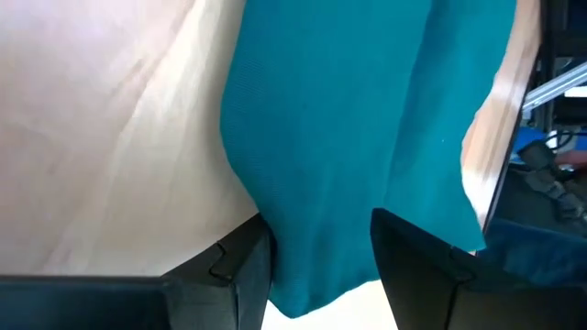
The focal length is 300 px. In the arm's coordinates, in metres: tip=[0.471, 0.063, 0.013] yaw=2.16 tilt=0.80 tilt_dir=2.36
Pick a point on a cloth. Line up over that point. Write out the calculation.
Cloth: at (359, 82)
Where the gripper would land: (304, 213)
Error right in the image ≈ 0.038 m
Error up in the image ≈ 0.052 m
Image right, in the arm's axes = (cos(yaw), sin(yaw)) = (cos(2.16), sin(2.16)) = (-0.556, 0.831)
Image up, in the arm's axes = (-sin(yaw), cos(yaw)) = (-0.831, -0.556)
Move = error right · image right + error up · image up = 0.038 · (-0.556, 0.831) + 0.052 · (-0.831, -0.556) = (-0.064, 0.003) m
Goal = tip + move = (0.471, 0.063) + (-0.064, 0.003) = (0.407, 0.066) m
Distance to move = √((-0.064)² + 0.003²) = 0.064 m
Lined up to begin with (within 0.02 m)? 0.064 ≥ 0.02, so no
